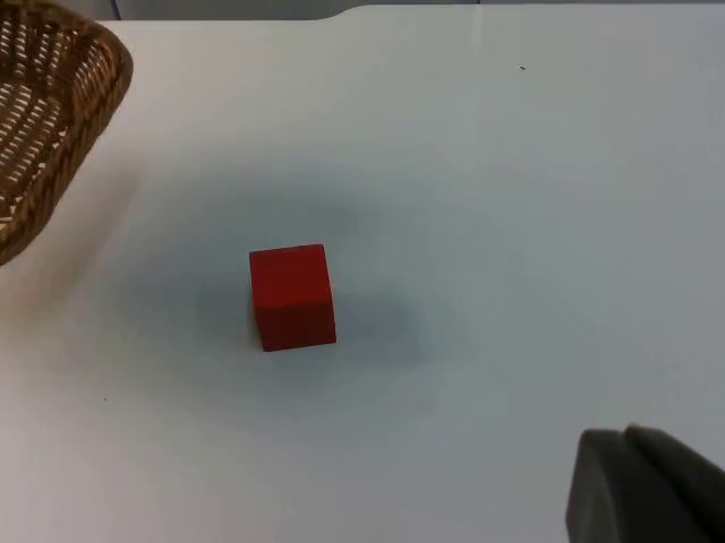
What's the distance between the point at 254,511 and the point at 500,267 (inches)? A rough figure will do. around 9 in
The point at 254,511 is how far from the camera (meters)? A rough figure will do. around 0.39 m
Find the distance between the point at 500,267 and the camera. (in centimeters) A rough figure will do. around 50 cm
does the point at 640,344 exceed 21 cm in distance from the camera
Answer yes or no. yes
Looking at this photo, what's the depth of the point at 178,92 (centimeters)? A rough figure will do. around 64 cm
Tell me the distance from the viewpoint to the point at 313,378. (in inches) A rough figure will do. around 17 in
